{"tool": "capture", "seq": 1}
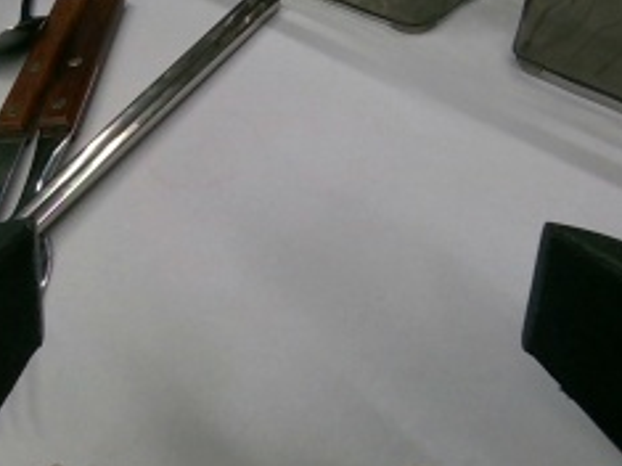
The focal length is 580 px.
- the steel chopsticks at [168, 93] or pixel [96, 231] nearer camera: pixel [96, 231]
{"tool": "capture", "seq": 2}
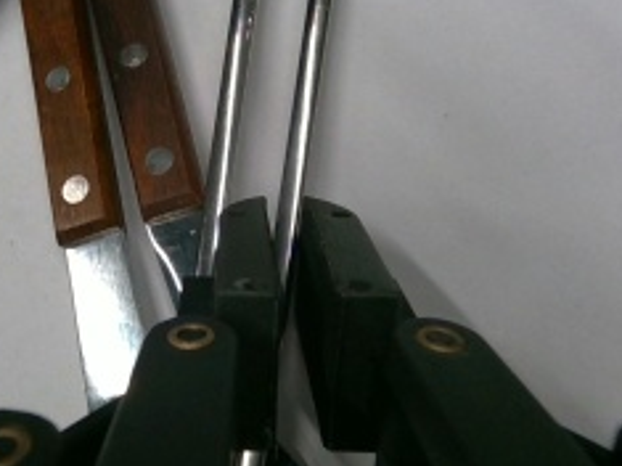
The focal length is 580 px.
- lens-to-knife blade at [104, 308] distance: 11.0 cm
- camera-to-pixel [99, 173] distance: 11.2 cm
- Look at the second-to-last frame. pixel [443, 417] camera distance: 13.7 cm
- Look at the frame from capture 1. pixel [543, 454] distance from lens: 13.2 cm
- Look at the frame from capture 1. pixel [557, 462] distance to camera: 13.1 cm
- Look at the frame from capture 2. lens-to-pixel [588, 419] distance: 10.7 cm
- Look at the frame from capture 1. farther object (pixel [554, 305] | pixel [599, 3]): pixel [599, 3]
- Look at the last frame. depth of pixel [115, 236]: 11.1 cm
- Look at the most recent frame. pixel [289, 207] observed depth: 10.7 cm
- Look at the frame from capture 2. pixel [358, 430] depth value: 7.6 cm
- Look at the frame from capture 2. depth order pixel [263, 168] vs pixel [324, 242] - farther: pixel [263, 168]
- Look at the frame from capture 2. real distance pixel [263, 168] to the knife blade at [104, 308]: 4.4 cm
